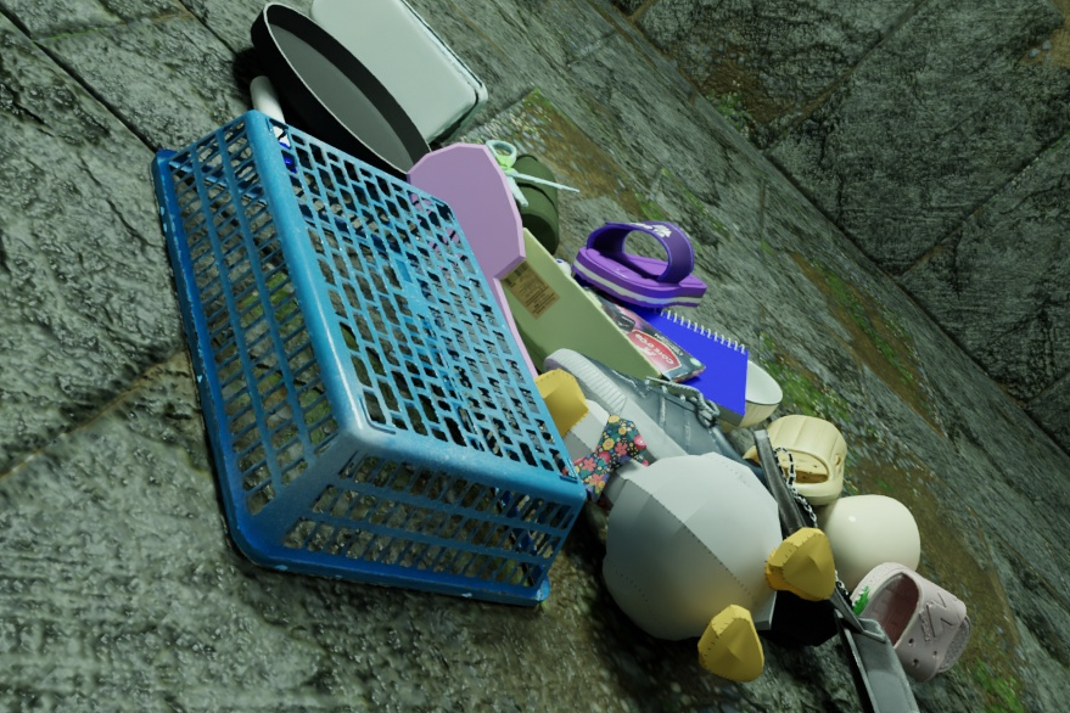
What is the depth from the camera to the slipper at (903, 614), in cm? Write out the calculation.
Edge pixels: (874, 567), (955, 663)
Actual size across the line of sight: about 12.5 cm
Size in the image = sqrt((955 - 874)^2 + (663 - 567)^2) = 126 px
Focal length: about 1120 px
Depth = focal length * actual size / size in the image = 1120 * 12.5 / 126 = 111.1 cm
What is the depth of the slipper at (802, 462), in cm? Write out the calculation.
Edge pixels: (812, 416), (812, 505)
Actual size across the line of sight: about 9.7 cm
Size in the image = 505 - 416 = 89 px
Depth = focal length * actual size / size in the image = 1120 * 9.7 / 89 = 122.1 cm
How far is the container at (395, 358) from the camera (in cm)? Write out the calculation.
Edge pixels: (293, 127), (393, 586)
Actual size across the line of sight: about 32.8 cm
Size in the image = sqrt((393 - 293)^2 + (586 - 127)^2) = 470 px
Depth = focal length * actual size / size in the image = 1120 * 32.8 / 470 = 78.2 cm
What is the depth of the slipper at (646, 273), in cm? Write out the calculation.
Edge pixels: (573, 268), (694, 263)
Actual size across the line of sight: about 13.7 cm
Size in the image = sqrt((694 - 573)^2 + (268 - 263)^2) = 121 px
Depth = focal length * actual size / size in the image = 1120 * 13.7 / 121 = 126.8 cm
